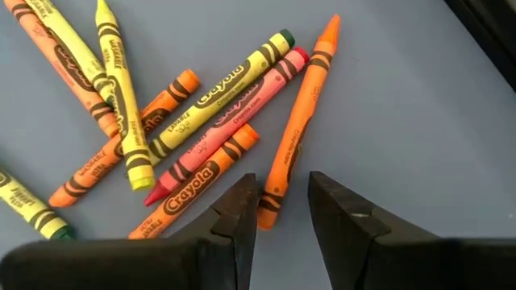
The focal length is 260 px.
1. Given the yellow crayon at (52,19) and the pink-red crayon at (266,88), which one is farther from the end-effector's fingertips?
The yellow crayon.
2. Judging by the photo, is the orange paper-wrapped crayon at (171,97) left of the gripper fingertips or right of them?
Left.
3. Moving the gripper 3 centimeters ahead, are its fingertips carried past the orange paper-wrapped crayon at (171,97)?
Yes.
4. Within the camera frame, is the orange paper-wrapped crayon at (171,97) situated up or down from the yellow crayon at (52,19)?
Down.
